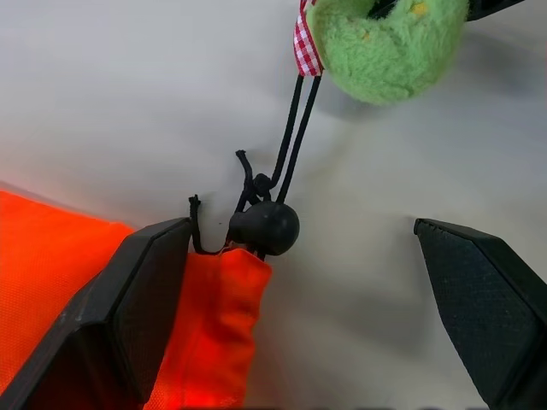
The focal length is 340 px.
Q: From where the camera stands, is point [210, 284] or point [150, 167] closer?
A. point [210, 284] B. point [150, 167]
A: A. point [210, 284]
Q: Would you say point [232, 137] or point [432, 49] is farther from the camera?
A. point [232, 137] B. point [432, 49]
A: A. point [232, 137]
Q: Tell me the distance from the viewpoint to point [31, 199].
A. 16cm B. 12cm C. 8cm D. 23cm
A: B. 12cm
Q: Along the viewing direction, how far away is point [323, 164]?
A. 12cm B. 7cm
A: A. 12cm
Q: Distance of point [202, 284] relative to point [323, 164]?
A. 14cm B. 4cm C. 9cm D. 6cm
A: D. 6cm
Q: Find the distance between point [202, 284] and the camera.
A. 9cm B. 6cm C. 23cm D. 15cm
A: A. 9cm
